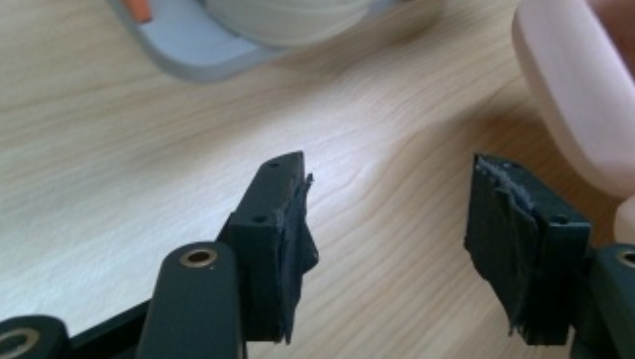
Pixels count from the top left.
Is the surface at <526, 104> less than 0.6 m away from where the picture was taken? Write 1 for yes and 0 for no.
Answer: 1
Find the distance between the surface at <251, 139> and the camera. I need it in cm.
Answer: approximately 19.3 cm
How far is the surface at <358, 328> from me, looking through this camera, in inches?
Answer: approximately 6.8 in
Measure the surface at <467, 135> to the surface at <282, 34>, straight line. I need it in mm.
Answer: approximately 118 mm
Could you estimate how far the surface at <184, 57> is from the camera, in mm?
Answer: approximately 187 mm
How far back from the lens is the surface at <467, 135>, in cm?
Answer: approximately 23.7 cm
